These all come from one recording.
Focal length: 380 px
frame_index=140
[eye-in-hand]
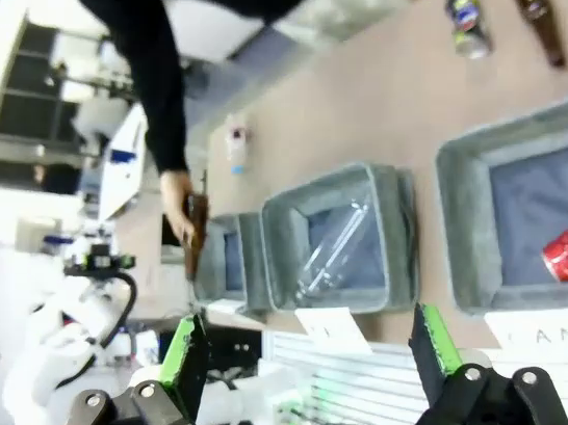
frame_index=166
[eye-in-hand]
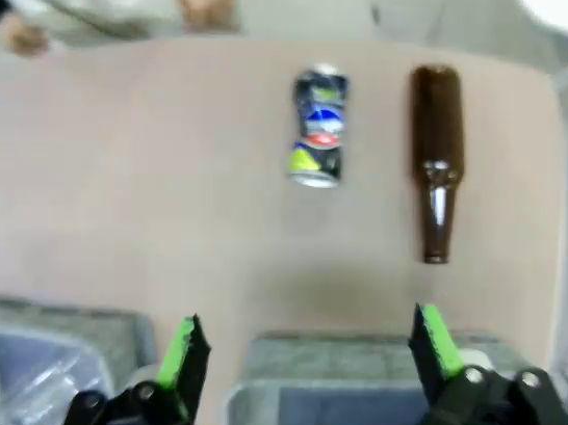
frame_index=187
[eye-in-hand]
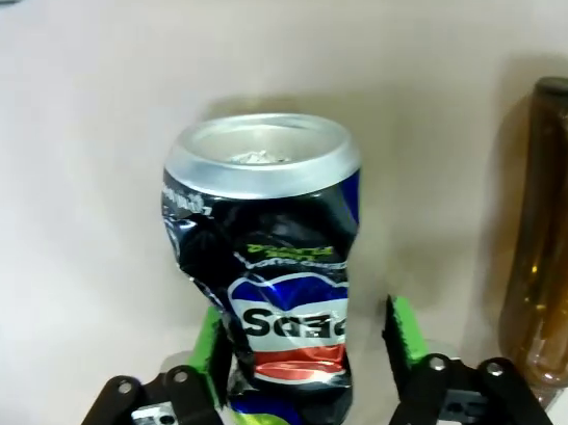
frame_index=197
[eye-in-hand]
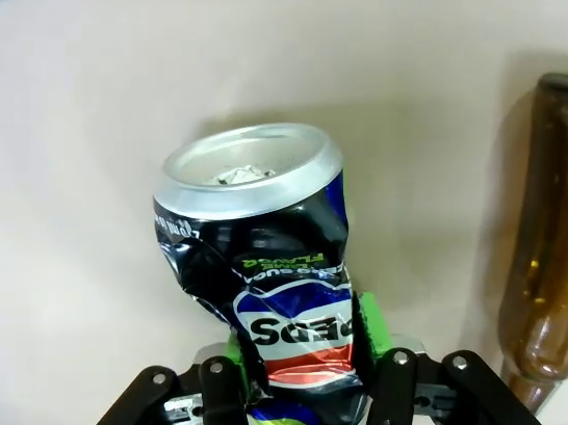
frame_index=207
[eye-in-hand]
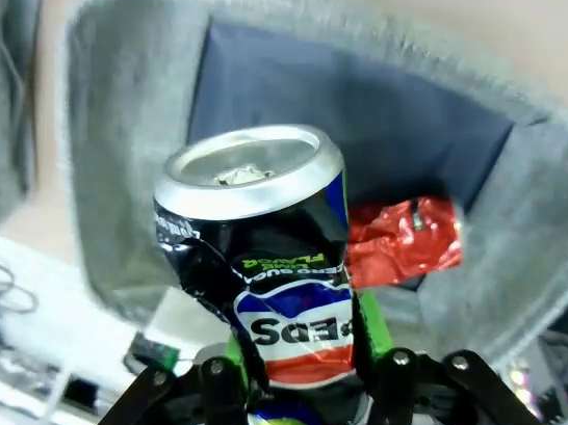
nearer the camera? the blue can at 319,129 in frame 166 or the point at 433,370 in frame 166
The point at 433,370 in frame 166 is closer.
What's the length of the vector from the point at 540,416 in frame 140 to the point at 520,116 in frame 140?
I get 14.8 inches.
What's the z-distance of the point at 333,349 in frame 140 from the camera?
Depth: 25.0 inches.
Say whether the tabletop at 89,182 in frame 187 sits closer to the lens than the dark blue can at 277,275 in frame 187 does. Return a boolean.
False
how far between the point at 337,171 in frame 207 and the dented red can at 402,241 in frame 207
It's about 5.7 inches.
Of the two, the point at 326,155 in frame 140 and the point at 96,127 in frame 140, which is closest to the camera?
That would be the point at 326,155 in frame 140.
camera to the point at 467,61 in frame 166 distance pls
It's roughly 14.6 inches from the lens.
